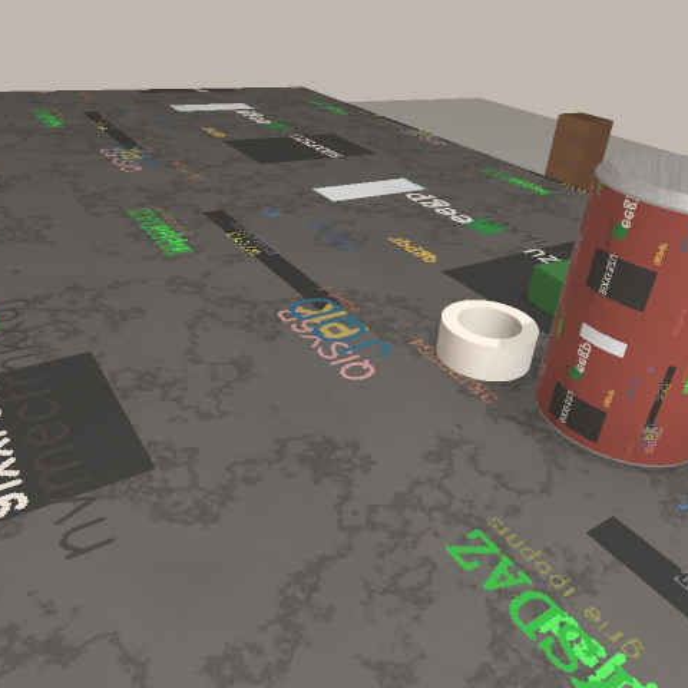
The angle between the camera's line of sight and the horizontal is 31 degrees.
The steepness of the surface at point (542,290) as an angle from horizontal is 90 degrees.
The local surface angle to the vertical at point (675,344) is 0 degrees.
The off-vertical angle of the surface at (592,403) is 0 degrees.
